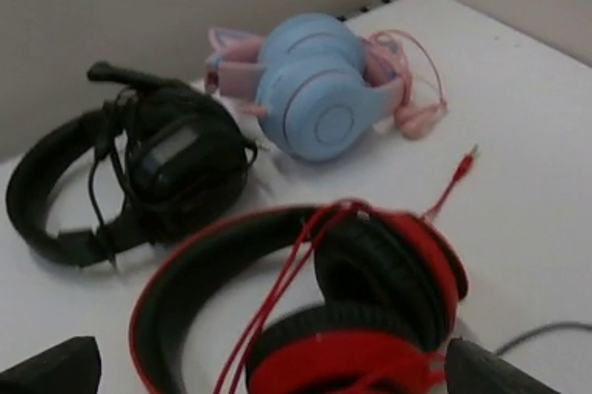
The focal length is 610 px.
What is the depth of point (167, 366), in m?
0.335
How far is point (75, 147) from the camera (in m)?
0.512
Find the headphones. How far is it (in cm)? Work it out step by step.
Position in the image: (183, 167)
Edges: (63, 264), (196, 92)
Apparent size = √((196 - 63)² + (264 - 92)²) = 217 px
Physical size ≈ 15.8 cm
Depth = focal length · physical size / apparent size = 610 · 15.8 / 217 = 44.4 cm
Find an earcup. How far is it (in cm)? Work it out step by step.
Position in the image: (326, 346)
Edges: (246, 369), (418, 349)
Apparent size = √((418 - 246)² + (369 - 349)²) = 173 px
Physical size ≈ 7.8 cm
Depth = focal length · physical size / apparent size = 610 · 7.8 / 173 = 27.5 cm
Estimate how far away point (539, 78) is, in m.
0.514
